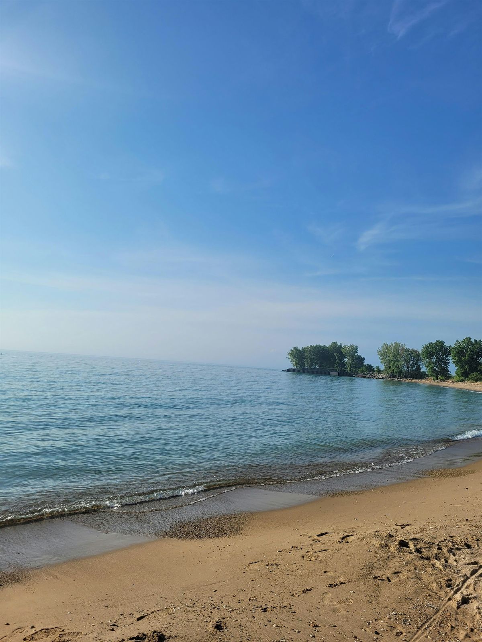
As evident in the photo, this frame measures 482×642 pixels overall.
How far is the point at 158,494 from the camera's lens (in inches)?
494

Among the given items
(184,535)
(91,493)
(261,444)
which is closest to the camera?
(184,535)

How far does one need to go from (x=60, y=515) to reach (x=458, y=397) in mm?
75899

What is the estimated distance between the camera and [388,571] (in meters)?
6.37

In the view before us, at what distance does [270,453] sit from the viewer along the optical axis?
63.0 ft

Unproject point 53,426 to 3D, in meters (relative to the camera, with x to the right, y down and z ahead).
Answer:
(-12.38, 6.97, 22.97)

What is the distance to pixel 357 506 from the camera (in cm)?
1168

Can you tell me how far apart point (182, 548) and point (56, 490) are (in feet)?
21.3

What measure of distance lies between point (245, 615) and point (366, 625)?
175 cm

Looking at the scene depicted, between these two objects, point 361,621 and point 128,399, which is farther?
point 128,399

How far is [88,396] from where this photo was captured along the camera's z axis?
3838cm

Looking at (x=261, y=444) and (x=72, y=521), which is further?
(x=261, y=444)

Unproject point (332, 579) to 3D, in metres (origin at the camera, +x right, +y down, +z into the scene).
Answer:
(1.64, 4.65, 6.25)

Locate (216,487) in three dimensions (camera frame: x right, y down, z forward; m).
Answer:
(-0.96, 6.56, 13.70)

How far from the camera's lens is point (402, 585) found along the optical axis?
5.89 meters

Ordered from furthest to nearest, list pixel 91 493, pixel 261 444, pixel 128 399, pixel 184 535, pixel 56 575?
pixel 128 399, pixel 261 444, pixel 91 493, pixel 184 535, pixel 56 575

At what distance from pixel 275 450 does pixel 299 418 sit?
13704 millimetres

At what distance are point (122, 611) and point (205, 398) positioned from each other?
3918 centimetres

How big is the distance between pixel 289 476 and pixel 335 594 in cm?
1002

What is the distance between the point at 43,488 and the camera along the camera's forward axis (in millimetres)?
12703

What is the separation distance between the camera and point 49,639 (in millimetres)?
5008

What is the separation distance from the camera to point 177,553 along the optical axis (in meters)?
8.32

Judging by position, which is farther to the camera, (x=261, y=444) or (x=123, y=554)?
(x=261, y=444)
